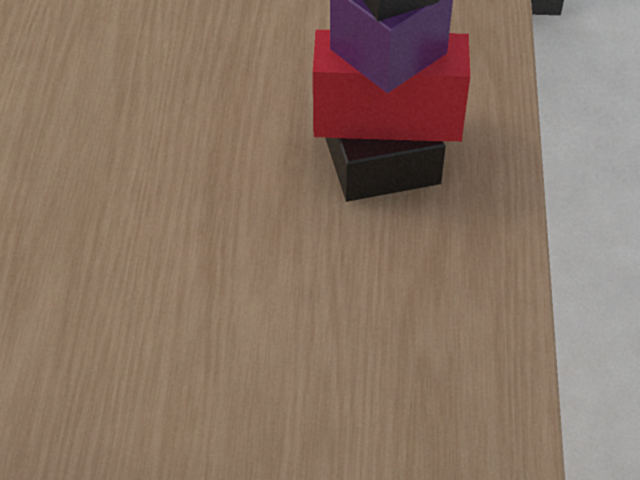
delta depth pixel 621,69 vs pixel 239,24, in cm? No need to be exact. 104 cm
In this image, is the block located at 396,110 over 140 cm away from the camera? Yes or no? no
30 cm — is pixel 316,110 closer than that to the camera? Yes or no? no
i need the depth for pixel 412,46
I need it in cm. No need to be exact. 59 cm
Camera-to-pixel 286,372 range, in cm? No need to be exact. 60 cm
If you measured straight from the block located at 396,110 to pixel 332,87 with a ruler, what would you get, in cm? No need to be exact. 4 cm
